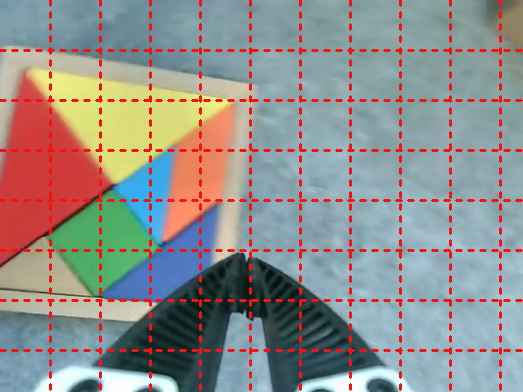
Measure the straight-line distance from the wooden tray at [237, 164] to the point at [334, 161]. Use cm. 5.2cm.
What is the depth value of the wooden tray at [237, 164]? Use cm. 18.1cm.
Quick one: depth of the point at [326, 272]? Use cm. 18.9cm.
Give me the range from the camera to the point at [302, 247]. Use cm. 18.9cm.
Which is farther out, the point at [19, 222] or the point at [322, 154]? The point at [322, 154].
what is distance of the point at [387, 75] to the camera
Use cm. 20.6cm.
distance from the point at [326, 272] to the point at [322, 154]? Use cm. 6.1cm.
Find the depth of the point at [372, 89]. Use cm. 20.3cm.
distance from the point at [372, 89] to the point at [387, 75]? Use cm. 1.3cm.
